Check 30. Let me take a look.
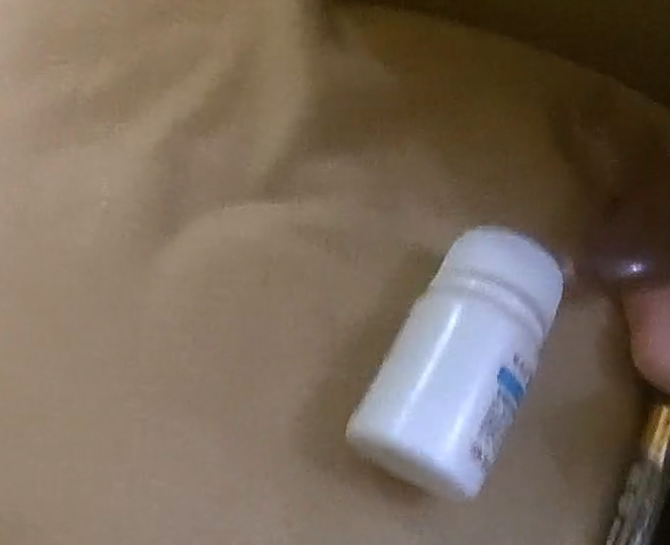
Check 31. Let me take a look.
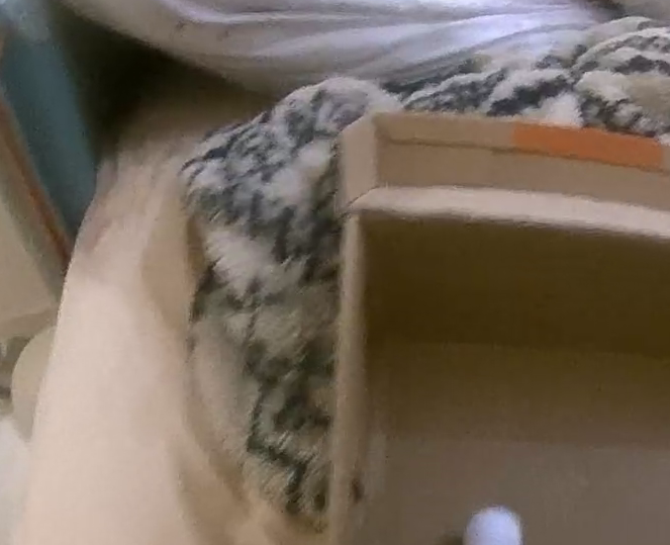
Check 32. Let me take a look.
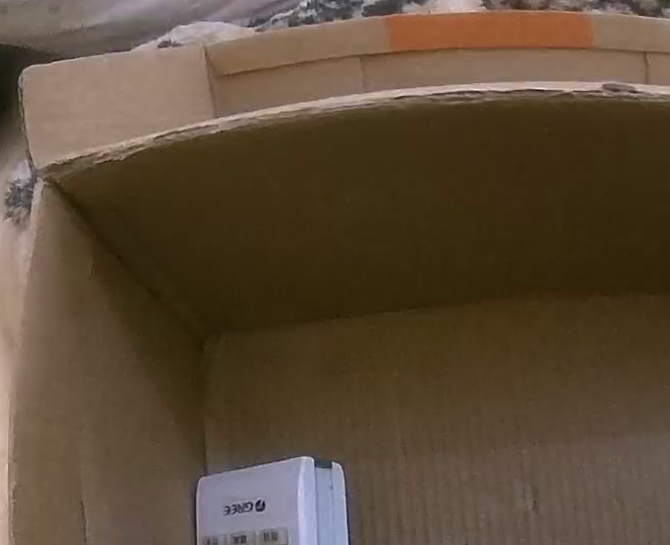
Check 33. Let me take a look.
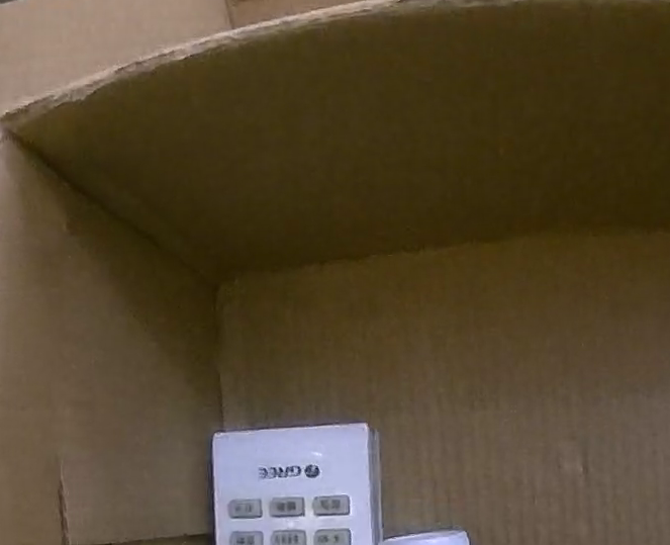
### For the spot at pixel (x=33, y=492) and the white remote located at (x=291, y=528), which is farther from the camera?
white remote located at (x=291, y=528)

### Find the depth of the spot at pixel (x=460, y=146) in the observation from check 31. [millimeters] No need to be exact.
386

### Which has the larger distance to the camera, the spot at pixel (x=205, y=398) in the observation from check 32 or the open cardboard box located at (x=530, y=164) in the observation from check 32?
spot at pixel (x=205, y=398) in the observation from check 32

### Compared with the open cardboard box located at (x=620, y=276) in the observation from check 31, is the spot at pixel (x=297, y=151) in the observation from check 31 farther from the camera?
yes

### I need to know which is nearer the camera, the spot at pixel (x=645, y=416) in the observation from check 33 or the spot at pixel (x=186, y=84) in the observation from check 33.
spot at pixel (x=186, y=84) in the observation from check 33

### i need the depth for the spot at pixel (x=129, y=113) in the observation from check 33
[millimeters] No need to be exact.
114

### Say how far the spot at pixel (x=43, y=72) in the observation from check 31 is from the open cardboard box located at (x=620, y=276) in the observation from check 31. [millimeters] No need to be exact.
424

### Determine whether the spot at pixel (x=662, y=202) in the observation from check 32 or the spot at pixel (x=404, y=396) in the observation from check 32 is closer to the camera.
spot at pixel (x=662, y=202) in the observation from check 32

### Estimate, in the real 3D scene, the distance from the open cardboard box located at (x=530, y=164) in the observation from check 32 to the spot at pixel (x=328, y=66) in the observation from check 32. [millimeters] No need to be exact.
176

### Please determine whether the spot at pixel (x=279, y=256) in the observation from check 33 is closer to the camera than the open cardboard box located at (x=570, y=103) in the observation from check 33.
no

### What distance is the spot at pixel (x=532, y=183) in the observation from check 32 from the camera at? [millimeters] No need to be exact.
148

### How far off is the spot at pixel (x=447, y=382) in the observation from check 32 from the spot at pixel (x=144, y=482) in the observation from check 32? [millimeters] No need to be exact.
103

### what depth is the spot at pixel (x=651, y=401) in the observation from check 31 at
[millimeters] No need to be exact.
281

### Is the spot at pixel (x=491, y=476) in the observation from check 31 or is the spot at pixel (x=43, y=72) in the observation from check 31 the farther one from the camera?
spot at pixel (x=43, y=72) in the observation from check 31

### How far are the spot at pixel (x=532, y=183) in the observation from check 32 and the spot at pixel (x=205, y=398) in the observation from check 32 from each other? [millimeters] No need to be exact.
128

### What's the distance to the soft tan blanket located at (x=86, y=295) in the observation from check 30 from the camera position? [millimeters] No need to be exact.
126

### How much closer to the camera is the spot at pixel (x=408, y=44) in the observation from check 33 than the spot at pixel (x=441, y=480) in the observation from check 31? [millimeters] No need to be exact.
167

